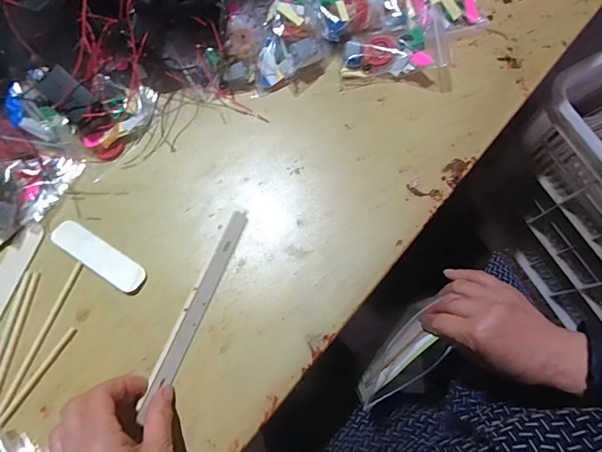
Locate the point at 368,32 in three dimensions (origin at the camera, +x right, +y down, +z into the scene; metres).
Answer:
(0.073, -0.210, 0.442)

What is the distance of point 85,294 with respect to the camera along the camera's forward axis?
0.38 meters

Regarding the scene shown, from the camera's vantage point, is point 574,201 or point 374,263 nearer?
point 374,263

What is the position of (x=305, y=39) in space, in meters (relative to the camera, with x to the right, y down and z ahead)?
(0.004, -0.191, 0.416)

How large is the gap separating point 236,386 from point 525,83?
415mm

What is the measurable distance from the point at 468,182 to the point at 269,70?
0.54m

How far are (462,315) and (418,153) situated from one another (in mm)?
163

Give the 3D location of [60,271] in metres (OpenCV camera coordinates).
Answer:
(-0.231, 0.044, 0.389)

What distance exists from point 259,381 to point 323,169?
208 millimetres

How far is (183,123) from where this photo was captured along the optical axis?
0.43m

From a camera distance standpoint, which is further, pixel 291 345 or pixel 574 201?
pixel 574 201

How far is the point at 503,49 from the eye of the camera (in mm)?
442

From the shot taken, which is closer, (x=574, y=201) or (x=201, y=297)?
(x=201, y=297)

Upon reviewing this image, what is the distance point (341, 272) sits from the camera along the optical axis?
1.236ft

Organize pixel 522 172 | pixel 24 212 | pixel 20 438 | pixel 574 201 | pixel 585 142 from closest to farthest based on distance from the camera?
pixel 20 438
pixel 24 212
pixel 585 142
pixel 574 201
pixel 522 172

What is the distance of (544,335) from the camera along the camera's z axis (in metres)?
0.37

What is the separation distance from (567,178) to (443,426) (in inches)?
15.57

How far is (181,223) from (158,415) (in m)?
0.17

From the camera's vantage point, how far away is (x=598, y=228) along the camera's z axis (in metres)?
0.57

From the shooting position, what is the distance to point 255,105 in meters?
0.43

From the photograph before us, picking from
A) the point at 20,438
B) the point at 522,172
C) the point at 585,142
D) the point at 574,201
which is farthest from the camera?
the point at 522,172

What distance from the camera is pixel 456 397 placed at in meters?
0.45

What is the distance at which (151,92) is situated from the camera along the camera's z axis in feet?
1.48
